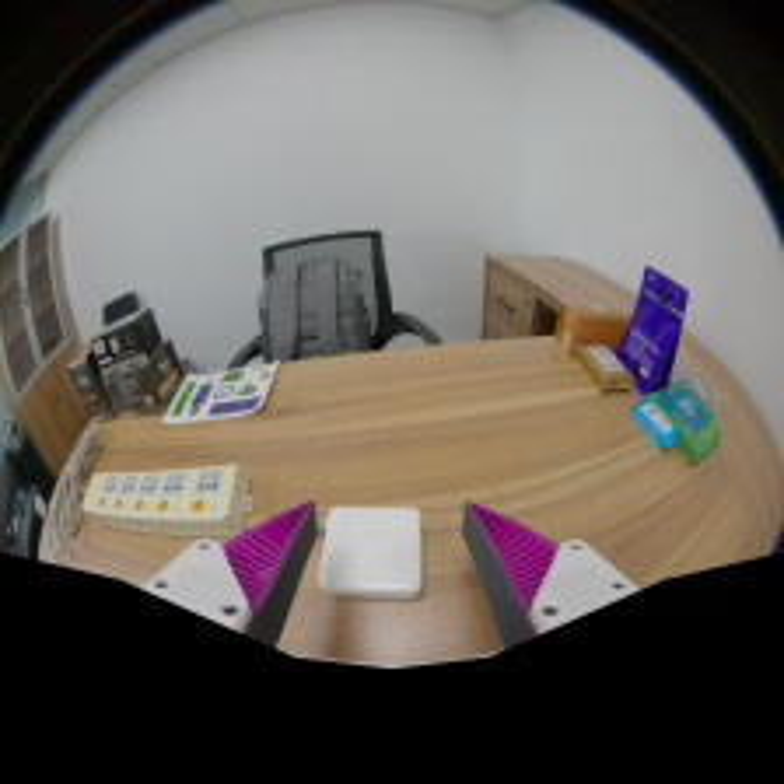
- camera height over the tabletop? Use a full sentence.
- The camera is 252 millimeters above the tabletop.
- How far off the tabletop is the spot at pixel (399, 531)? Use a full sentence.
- Relative to the tabletop, the height of the spot at pixel (399, 531) is 25 millimeters.
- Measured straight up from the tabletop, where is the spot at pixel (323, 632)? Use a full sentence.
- Measured up from the tabletop, the spot at pixel (323, 632) is at 0 millimeters.
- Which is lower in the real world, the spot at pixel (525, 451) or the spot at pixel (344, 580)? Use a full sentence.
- The one that's lower is the spot at pixel (525, 451).
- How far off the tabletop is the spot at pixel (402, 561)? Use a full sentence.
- Measured up from the tabletop, the spot at pixel (402, 561) is at 25 millimeters.
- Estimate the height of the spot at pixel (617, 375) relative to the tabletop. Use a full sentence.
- The spot at pixel (617, 375) is 29 millimeters above the tabletop.
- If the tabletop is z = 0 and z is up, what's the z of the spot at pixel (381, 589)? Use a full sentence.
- The spot at pixel (381, 589) is 23 millimeters above the tabletop.
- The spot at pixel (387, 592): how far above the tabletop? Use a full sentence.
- The spot at pixel (387, 592) is 20 millimeters above the tabletop.
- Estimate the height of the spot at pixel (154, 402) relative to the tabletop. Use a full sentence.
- Relative to the tabletop, the height of the spot at pixel (154, 402) is 27 millimeters.
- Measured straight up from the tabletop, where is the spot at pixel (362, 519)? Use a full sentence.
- Measured up from the tabletop, the spot at pixel (362, 519) is at 25 millimeters.
